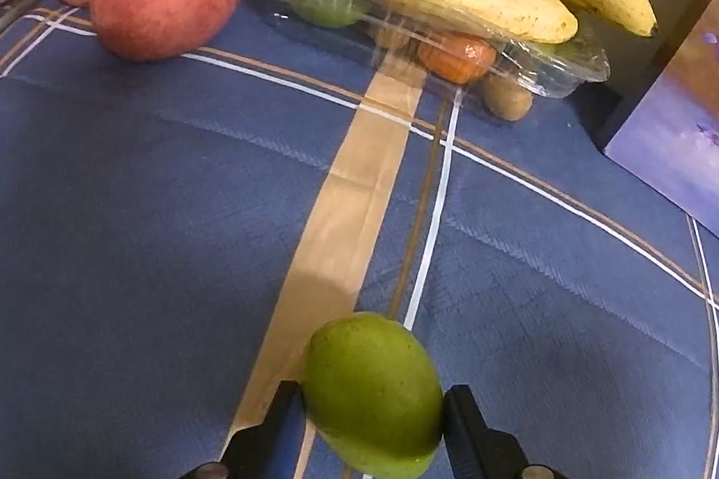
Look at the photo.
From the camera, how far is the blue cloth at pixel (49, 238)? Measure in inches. 4.9
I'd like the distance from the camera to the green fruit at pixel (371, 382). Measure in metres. 0.101
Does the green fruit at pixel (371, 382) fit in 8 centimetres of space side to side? yep
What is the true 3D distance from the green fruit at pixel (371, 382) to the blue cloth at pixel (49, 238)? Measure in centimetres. 12.7
